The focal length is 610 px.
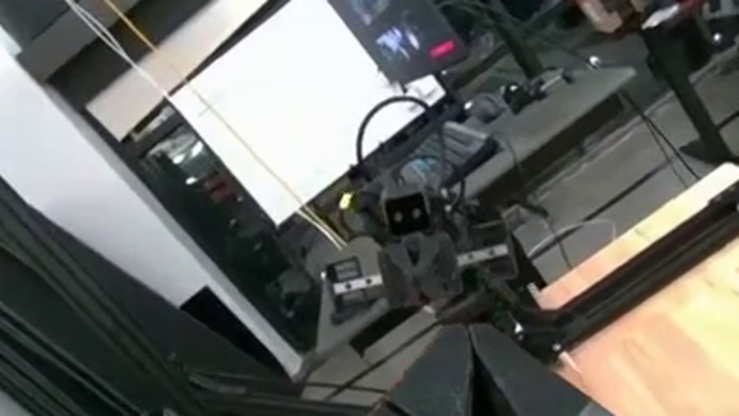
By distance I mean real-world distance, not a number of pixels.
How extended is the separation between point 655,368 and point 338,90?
2743mm

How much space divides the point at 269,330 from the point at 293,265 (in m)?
0.47

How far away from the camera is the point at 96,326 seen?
74.1 centimetres

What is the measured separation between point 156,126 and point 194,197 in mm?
465

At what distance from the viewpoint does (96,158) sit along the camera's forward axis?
11.847ft

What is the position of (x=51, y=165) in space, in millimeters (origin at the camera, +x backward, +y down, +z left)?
(-3498, -228, 1753)

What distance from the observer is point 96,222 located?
139.61 inches

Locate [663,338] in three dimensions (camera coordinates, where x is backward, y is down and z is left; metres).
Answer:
(-0.642, 0.144, -0.326)

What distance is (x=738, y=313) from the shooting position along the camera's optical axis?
0.60 meters

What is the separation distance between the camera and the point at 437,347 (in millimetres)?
92

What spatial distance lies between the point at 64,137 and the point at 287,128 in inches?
52.32

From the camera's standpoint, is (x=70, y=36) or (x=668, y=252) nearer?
(x=668, y=252)

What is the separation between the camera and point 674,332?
0.64 m

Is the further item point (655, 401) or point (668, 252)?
point (668, 252)

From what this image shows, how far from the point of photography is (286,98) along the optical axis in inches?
126.54

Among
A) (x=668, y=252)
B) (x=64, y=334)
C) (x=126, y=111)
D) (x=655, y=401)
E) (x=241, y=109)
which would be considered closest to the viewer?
(x=655, y=401)

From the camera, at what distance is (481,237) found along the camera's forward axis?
0.60 m

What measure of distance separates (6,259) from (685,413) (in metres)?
3.10

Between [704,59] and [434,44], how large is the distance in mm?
2960

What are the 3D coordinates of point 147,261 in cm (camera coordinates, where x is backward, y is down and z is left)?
(-361.6, 31.6, 128.6)

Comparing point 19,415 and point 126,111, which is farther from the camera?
point 126,111

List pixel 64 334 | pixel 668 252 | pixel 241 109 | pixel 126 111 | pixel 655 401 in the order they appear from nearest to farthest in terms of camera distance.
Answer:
1. pixel 655 401
2. pixel 668 252
3. pixel 64 334
4. pixel 241 109
5. pixel 126 111

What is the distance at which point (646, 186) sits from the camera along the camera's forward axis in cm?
284.3
